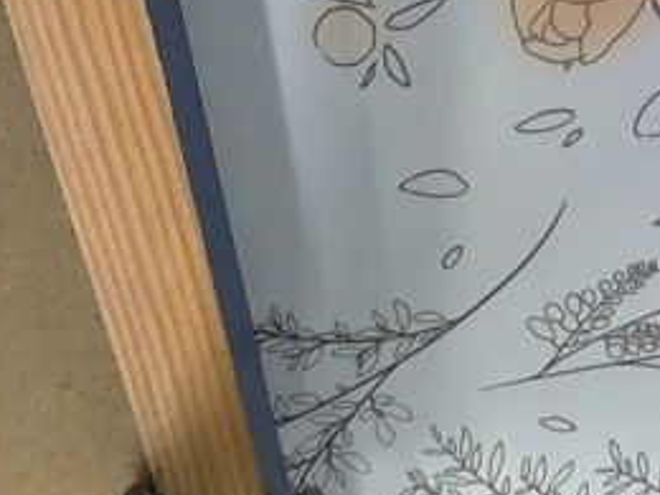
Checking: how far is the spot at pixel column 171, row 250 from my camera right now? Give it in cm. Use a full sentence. In camera coordinates, the spot at pixel column 171, row 250 has a depth of 13cm.
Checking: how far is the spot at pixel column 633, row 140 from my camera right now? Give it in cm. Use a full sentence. In camera coordinates, the spot at pixel column 633, row 140 has a depth of 14cm.
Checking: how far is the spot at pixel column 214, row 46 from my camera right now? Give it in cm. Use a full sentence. In camera coordinates, the spot at pixel column 214, row 46 has a depth of 13cm.
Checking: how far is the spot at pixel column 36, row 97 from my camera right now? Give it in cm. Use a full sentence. In camera coordinates, the spot at pixel column 36, row 97 has a depth of 13cm.
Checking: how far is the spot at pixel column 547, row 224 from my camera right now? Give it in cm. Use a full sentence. In camera coordinates, the spot at pixel column 547, row 224 has a depth of 14cm.
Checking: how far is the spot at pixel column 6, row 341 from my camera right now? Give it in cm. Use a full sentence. In camera coordinates, the spot at pixel column 6, row 341 has a depth of 15cm.
